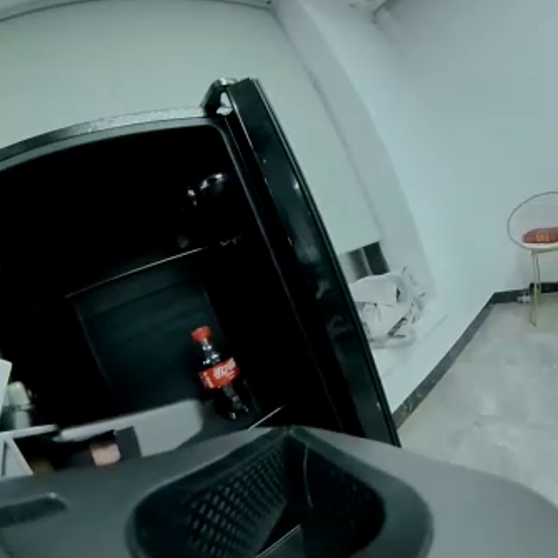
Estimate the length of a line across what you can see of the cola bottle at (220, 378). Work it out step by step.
True size ≈ 15.9 cm
Endpoints: (203, 327), (234, 419)
Size in the image = √((234 - 203)² + (419 - 327)²) = 97 px
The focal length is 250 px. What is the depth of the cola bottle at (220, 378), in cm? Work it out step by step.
Depth = focal length × true size / size in the image = 250 × 15.9 / 97 = 41.0 cm
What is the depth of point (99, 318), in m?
0.45
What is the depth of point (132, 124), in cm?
22.8
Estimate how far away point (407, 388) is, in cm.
103.1
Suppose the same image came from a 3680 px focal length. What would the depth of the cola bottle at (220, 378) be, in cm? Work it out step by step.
Depth = focal length × true size / size in the image = 3680 × 15.9 / 97 = 603.2 cm
